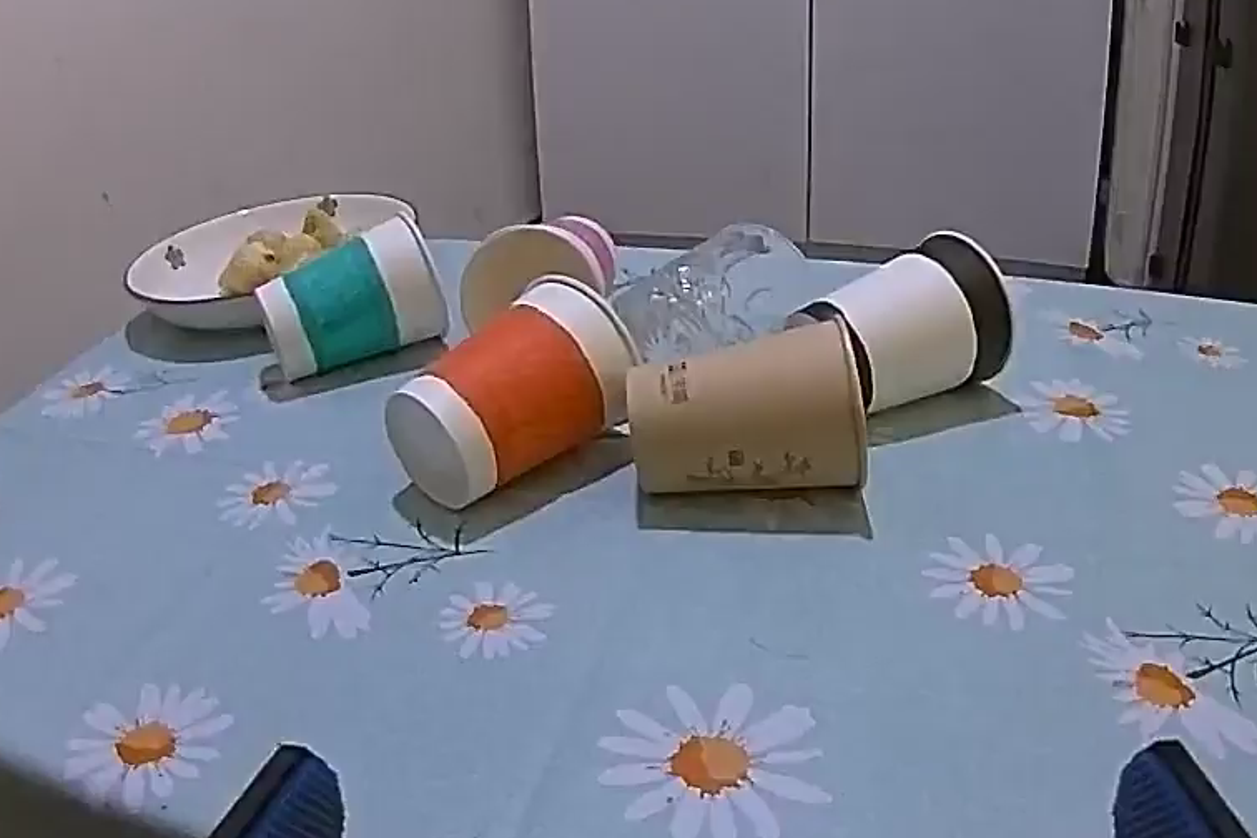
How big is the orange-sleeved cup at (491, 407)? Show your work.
Actual span ≈ 10.6 cm
Endpoints: (404, 466), (618, 323)
Span in the image = sqrt((618 - 404)^2 + (466 - 323)^2) = 257 px
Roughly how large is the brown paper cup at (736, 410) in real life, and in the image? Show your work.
Actual span ≈ 8.9 cm
Endpoints: (628, 417), (864, 402)
Span in the image = sqrt((864 - 628)^2 + (417 - 402)^2) = 236 px
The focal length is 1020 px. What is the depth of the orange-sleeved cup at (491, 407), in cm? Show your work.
Distance = focal length * actual span / span in the image = 1020 * 10.6 / 257 = 42.1 cm
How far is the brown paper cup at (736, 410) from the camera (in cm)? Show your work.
Distance = focal length * actual span / span in the image = 1020 * 8.9 / 236 = 38.5 cm
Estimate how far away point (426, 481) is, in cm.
40.6
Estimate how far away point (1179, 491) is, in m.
0.413
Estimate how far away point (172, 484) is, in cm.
43.2
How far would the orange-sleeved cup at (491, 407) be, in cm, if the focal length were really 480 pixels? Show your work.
Distance = focal length * actual span / span in the image = 480 * 10.6 / 257 = 19.8 cm
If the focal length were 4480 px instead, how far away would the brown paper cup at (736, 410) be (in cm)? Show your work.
Distance = focal length * actual span / span in the image = 4480 * 8.9 / 236 = 168.9 cm
